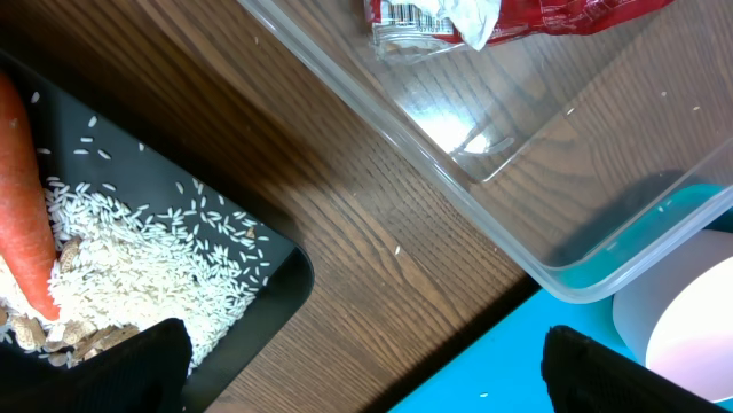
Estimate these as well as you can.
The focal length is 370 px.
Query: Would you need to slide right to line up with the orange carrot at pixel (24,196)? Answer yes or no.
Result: no
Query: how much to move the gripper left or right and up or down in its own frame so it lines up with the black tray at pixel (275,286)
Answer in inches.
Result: 2.1 inches left and 2.6 inches down
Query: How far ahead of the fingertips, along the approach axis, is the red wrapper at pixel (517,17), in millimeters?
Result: approx. 109 millimeters
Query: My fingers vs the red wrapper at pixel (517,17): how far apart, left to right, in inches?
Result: 2.5 inches right
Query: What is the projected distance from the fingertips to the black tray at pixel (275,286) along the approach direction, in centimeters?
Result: approx. 10.5 centimeters
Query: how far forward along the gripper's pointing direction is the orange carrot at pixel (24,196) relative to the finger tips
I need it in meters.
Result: approx. 0.085 meters
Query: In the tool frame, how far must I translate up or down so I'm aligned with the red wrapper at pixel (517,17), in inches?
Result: 3.0 inches up
